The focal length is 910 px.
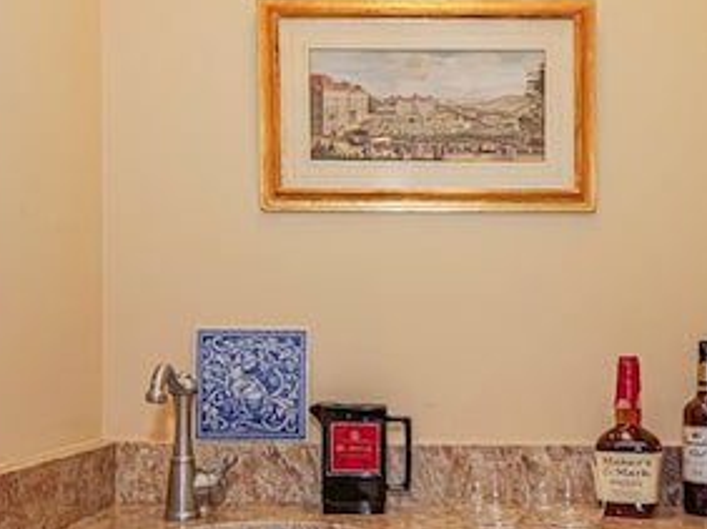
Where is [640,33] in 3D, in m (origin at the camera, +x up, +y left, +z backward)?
(0.42, -0.53, -1.67)

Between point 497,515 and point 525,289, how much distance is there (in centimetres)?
42

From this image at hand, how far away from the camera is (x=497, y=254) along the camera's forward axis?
1656 mm

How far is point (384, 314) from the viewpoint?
167 centimetres

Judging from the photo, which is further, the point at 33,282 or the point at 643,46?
the point at 643,46

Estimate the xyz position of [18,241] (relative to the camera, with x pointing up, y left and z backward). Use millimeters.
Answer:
(28, 477, -1371)

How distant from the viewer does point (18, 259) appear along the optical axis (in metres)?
1.37

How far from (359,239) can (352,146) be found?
6.6 inches

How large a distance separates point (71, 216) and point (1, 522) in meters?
0.55

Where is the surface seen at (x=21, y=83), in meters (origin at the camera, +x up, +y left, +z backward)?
(0.26, 0.48, -1.41)

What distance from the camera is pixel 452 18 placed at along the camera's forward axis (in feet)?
5.54

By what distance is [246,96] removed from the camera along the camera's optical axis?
5.65 feet

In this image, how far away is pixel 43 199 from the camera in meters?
1.46

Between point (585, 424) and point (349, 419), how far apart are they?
1.46 ft

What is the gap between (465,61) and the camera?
1.68 metres

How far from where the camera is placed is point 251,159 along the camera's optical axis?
1.71 meters

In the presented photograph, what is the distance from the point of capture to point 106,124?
1.74 meters

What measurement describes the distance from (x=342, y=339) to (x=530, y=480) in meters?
0.43

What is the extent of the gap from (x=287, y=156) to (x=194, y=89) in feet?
0.69

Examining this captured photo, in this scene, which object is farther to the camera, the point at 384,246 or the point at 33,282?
the point at 384,246

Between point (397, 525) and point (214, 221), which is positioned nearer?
point (397, 525)
